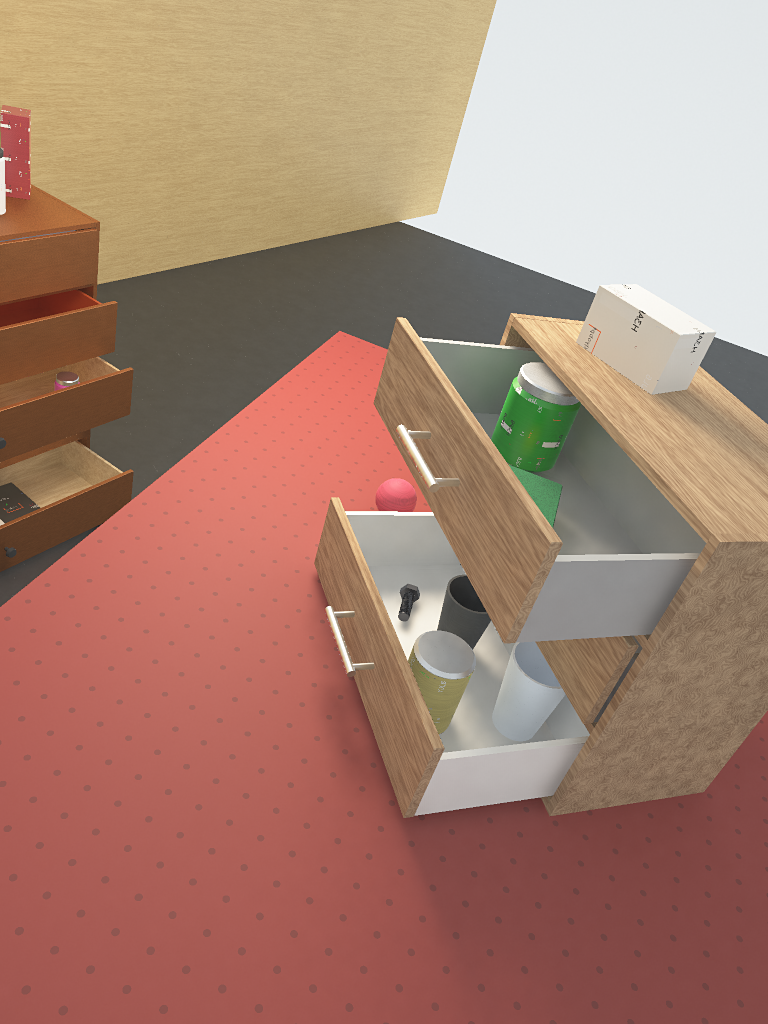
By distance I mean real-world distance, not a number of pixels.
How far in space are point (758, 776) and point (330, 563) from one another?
62.7 cm

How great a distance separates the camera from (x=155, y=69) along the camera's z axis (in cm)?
341.5

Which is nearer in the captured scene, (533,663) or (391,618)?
(533,663)

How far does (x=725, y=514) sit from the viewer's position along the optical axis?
75.5 cm

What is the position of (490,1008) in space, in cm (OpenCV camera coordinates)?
(9.8, 45.7, 76.1)

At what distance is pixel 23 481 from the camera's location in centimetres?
251.3

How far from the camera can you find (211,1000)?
70.9 cm

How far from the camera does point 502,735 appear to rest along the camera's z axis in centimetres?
100.9

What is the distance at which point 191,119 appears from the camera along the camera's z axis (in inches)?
145.88

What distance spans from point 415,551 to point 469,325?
343.1 centimetres

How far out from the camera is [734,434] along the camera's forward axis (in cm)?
90.5

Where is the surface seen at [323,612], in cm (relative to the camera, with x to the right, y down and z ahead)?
(-8.2, 13.7, 112.5)

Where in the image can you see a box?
(644,338)

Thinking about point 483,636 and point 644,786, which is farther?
point 483,636

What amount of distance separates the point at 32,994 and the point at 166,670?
36.7cm

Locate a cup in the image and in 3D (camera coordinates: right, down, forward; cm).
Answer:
(526, 694), at (16.4, 21.0, 95.2)

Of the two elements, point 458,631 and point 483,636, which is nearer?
point 458,631

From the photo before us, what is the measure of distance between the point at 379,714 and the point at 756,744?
0.55 metres

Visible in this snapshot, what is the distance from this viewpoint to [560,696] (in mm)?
953
